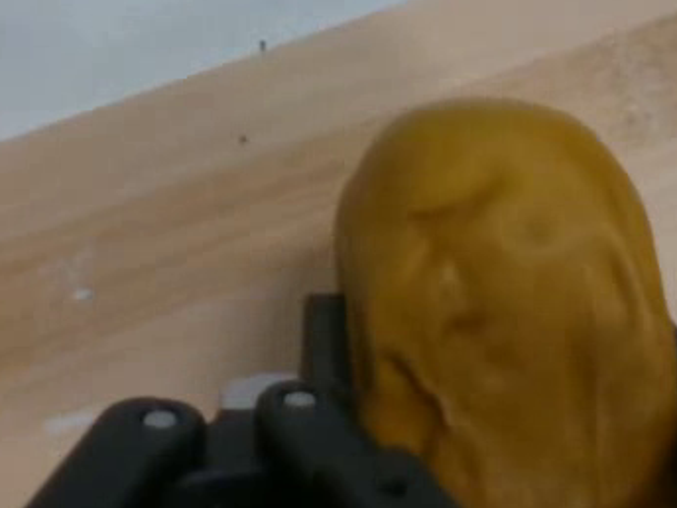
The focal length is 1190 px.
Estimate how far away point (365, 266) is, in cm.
15.6
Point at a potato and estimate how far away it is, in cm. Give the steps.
Location: (508, 310)
Edge pixels: (350, 342), (666, 307)
Size in the image = sqrt((666 - 350)^2 + (342 - 307)^2) = 318 px
Physical size: about 4.1 cm
Distance from the camera = focal length * physical size / size in the image = 1190 * 4.1 / 318 = 15.3 cm
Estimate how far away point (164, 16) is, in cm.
26.5
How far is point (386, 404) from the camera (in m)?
0.148
